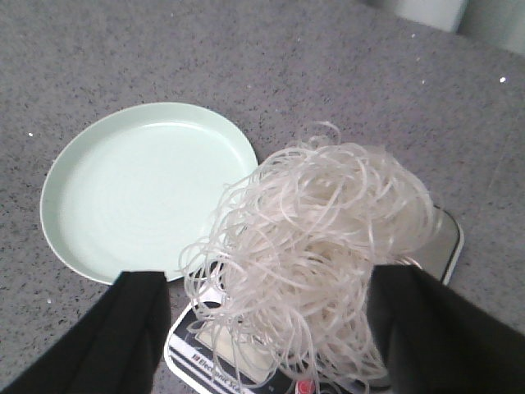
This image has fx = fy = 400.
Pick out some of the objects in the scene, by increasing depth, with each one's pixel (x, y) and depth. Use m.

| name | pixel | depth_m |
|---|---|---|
| white tangled string bundle | [289, 254] | 0.233 |
| black and silver kitchen scale | [188, 355] | 0.273 |
| pale green plate | [139, 185] | 0.364 |

